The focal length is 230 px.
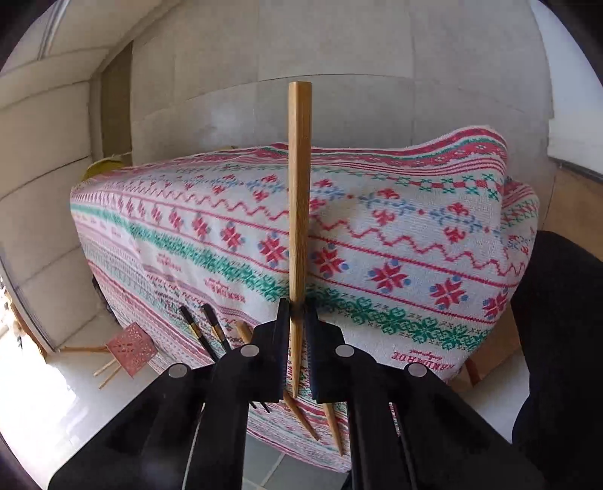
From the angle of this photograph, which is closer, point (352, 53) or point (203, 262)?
point (203, 262)

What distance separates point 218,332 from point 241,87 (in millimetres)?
466

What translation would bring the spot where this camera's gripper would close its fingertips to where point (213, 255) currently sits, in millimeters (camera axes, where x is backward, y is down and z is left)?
(-23, -33, 58)

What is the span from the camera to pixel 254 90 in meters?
0.389

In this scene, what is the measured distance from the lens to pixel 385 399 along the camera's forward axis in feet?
0.174

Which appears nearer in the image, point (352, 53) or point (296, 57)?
point (352, 53)

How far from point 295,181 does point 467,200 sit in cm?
7.8

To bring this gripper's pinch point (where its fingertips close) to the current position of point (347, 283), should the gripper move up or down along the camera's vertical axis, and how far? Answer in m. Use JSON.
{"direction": "up", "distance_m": 0.020}

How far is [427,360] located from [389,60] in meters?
0.413

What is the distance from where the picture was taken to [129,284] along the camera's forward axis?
1.064 ft

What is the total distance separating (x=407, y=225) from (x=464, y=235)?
0.026 meters

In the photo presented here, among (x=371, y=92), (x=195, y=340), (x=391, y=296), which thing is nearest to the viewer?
(x=391, y=296)

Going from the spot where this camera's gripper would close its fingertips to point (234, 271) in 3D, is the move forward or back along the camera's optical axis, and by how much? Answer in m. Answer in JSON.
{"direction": "forward", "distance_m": 0.020}

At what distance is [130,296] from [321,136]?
1.537 ft

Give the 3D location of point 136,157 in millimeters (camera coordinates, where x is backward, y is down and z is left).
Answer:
(-668, -345, 601)

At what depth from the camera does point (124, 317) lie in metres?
0.490

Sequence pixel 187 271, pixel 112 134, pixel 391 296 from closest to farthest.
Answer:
pixel 391 296
pixel 187 271
pixel 112 134

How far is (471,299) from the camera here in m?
0.084

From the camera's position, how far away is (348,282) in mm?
111

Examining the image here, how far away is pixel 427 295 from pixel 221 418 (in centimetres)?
9.7

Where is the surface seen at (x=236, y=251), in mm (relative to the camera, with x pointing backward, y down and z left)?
(-140, 1, 37)

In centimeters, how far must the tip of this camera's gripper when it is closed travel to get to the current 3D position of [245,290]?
4.4

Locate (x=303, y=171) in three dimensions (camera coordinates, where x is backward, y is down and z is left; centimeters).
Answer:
(-8.9, -3.1, -0.3)

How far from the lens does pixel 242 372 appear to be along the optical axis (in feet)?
0.216

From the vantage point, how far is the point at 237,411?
5.1cm

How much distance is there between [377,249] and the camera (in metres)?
0.098

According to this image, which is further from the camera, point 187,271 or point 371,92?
point 371,92
